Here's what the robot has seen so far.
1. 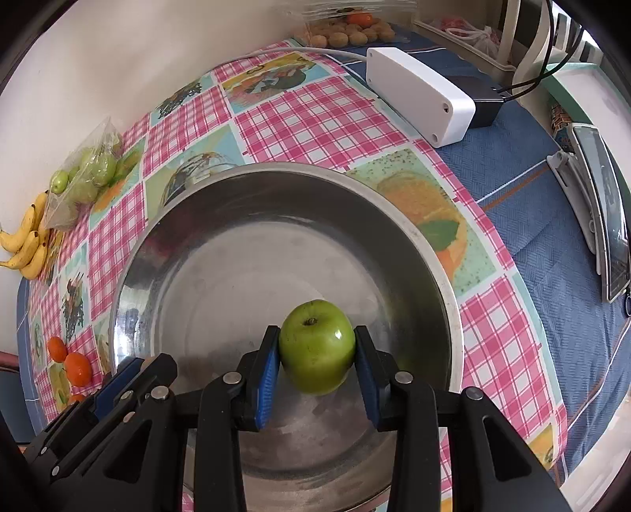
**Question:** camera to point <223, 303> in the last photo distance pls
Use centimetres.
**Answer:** 15.9

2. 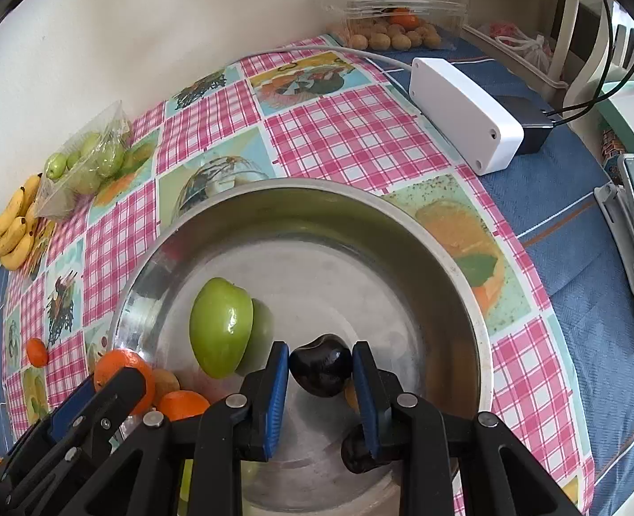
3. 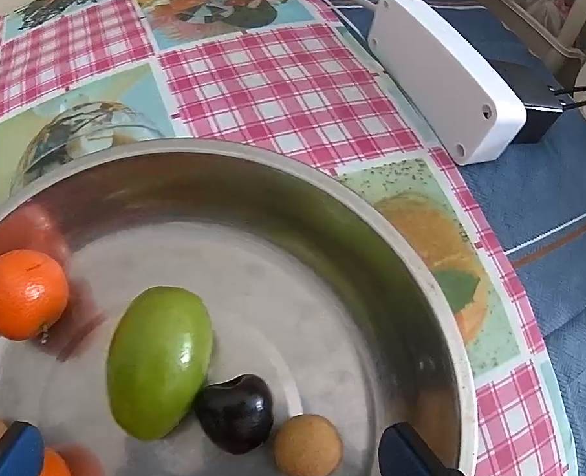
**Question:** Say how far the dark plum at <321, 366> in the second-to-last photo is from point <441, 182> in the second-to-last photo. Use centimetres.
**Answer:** 15.4

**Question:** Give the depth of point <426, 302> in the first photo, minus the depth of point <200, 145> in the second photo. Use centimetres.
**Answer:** -13.1

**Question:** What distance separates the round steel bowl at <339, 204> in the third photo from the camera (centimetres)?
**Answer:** 15.6

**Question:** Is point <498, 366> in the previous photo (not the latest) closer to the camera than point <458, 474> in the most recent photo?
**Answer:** no

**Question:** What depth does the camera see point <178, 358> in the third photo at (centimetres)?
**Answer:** 12.3

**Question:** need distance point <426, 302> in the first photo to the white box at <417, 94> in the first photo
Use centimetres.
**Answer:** 15.9

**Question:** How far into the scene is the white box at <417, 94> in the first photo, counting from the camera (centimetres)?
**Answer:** 14.0

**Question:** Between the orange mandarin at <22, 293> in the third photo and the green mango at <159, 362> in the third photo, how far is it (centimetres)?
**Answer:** 6.3

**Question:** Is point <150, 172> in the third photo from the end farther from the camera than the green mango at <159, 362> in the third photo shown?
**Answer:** yes

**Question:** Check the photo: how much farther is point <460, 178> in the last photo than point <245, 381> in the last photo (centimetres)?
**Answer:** 8.0

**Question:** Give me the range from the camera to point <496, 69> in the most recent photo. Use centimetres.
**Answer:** 21.1

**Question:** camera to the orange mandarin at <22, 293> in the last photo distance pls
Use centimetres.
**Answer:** 12.6

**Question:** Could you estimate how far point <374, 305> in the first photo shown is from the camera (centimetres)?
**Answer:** 13.8

